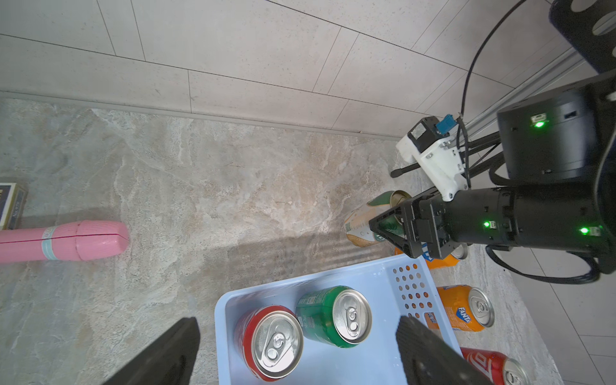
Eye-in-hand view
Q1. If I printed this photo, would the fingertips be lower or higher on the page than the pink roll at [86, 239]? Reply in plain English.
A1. In the photo, the fingertips appear lower than the pink roll at [86, 239].

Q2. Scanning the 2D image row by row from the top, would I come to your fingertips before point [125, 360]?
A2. Yes.

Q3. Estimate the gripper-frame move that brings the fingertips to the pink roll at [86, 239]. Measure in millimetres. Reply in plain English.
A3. Go 239 millimetres left, 56 millimetres down and 136 millimetres forward.

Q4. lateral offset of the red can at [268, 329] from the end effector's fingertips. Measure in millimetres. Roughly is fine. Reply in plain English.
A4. Should be 30 millimetres left.

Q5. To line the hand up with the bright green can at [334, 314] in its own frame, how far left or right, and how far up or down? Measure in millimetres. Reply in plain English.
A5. Shift 40 millimetres right and 126 millimetres down.

